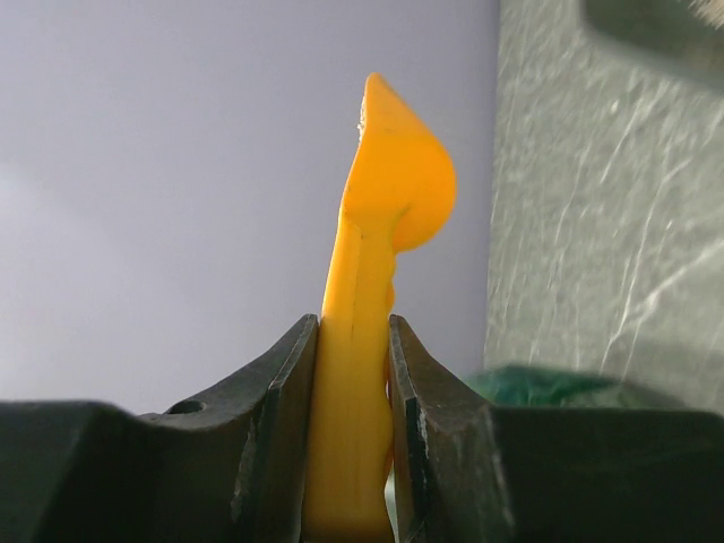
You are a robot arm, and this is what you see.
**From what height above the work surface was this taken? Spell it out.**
Two hundred fifty millimetres

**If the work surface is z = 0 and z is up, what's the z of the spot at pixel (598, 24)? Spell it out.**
Fifty-six millimetres

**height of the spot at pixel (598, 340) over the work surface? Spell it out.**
Zero millimetres

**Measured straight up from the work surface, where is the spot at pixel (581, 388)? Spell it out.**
Seventy-one millimetres

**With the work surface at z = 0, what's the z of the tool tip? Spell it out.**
Two hundred forty-four millimetres

